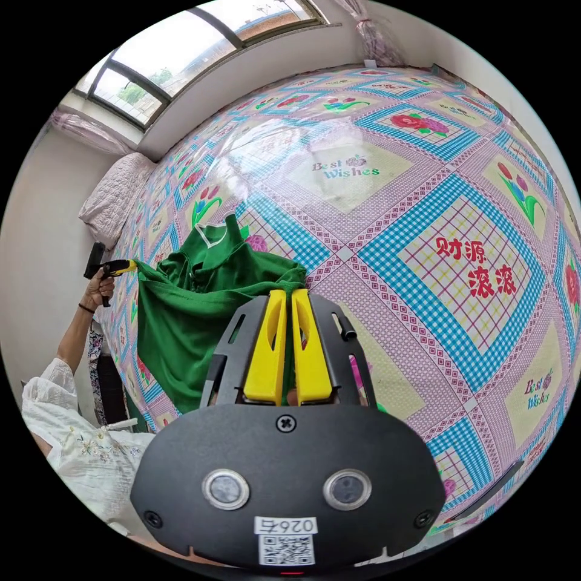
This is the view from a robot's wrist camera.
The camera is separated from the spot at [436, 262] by 207 millimetres.
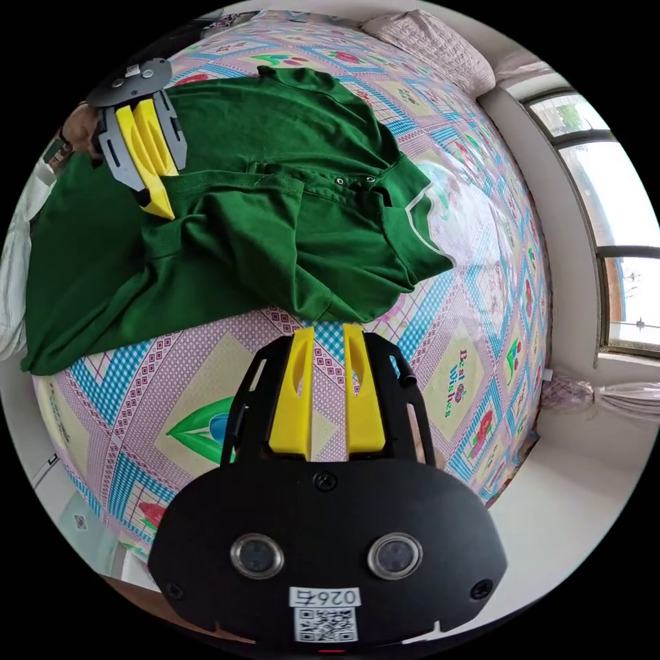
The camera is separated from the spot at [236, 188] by 195 millimetres.
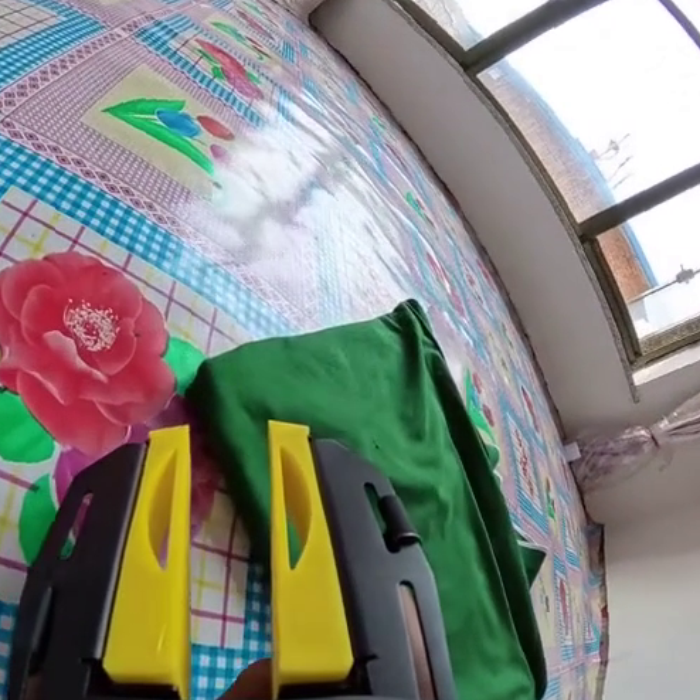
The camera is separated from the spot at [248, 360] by 248 millimetres.
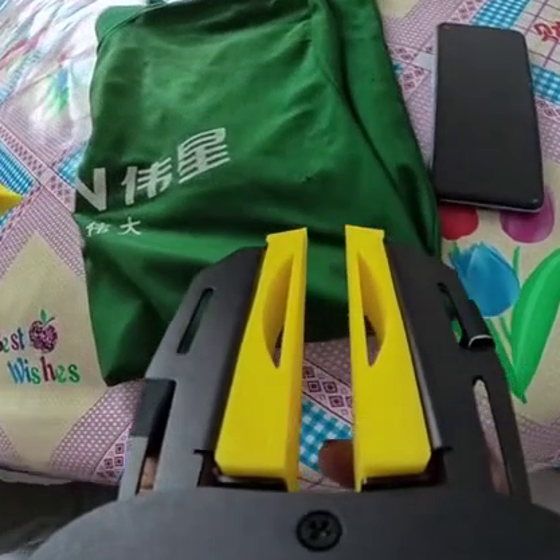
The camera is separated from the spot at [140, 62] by 409 millimetres.
